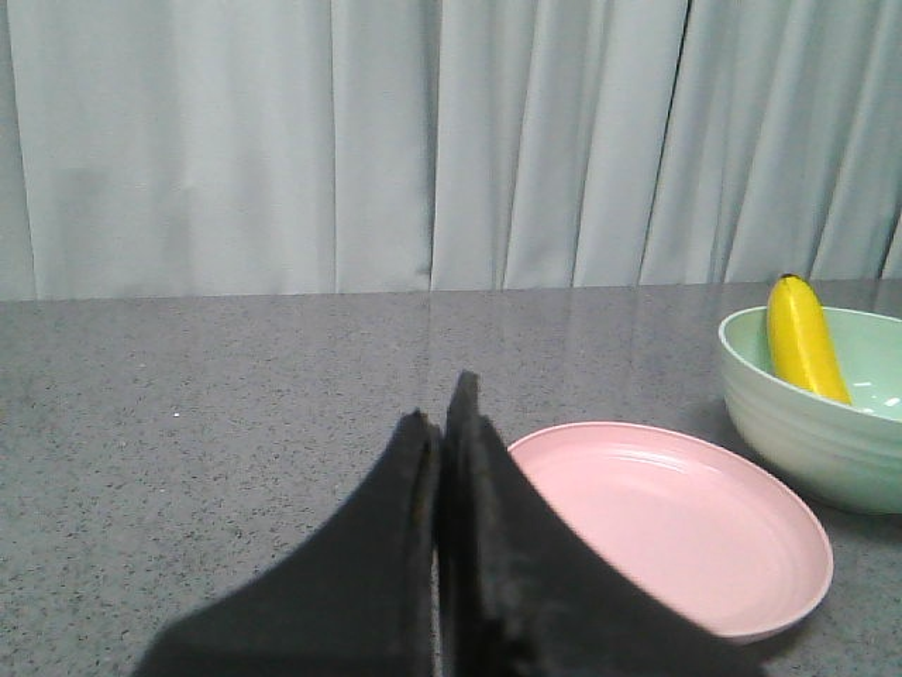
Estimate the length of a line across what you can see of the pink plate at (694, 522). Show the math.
Physical size ~ 19.6 cm
Edge pixels: (550, 427), (815, 604)
Size in pixels = sqrt((815 - 550)**2 + (604 - 427)**2) = 319 px
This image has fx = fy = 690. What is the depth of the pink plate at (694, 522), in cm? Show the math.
Distance = focal length * physical size / size in pixels = 690 * 19.6 / 319 = 42.4 cm
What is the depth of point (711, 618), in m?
0.362
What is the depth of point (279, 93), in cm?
75.2
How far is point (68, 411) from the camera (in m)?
0.548
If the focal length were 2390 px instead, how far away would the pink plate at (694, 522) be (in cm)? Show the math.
Distance = focal length * physical size / size in pixels = 2390 * 19.6 / 319 = 146.8 cm
